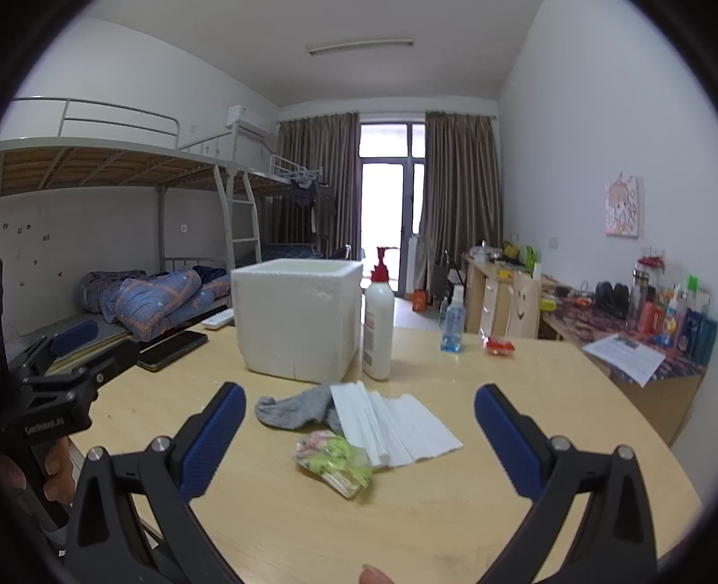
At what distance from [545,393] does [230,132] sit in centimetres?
242.5

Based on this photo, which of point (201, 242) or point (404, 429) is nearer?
point (404, 429)

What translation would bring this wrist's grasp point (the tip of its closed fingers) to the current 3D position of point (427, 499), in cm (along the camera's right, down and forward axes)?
(6.0, 13.8, 6.9)

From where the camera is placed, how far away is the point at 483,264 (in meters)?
2.315

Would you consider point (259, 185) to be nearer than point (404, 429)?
No

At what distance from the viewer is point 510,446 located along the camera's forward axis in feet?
0.236

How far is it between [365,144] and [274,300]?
4011mm

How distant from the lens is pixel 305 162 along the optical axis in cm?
367.8

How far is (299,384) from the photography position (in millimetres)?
389

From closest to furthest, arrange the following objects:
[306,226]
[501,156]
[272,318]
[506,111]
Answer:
[272,318], [506,111], [501,156], [306,226]

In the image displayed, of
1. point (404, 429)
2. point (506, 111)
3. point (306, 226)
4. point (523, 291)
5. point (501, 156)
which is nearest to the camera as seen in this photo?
point (404, 429)

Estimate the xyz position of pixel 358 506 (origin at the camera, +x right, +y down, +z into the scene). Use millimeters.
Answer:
(-1, 173, 193)

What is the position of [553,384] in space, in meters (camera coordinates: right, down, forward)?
(0.335, 0.135, 0.375)

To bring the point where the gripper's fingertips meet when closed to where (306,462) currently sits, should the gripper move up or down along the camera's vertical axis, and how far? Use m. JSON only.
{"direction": "down", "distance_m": 0.107}

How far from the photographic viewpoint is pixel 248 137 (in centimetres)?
309.7

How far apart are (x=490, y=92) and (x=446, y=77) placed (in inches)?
27.22

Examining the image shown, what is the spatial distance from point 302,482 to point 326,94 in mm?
4493

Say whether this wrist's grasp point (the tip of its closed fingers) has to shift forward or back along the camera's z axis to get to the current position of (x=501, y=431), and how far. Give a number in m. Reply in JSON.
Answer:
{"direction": "back", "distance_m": 0.051}

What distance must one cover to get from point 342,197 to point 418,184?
1.102 metres

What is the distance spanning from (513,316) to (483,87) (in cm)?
344.3

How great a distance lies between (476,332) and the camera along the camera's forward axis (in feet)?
8.255

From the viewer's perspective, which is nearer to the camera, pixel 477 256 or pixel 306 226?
pixel 477 256

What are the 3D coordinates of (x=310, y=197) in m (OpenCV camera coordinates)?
(-0.558, -1.236, 2.933)

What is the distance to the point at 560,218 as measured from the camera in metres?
1.564

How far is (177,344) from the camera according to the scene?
45.4 centimetres

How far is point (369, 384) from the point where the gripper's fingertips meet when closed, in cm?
28.1

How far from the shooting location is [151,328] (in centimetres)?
116.2
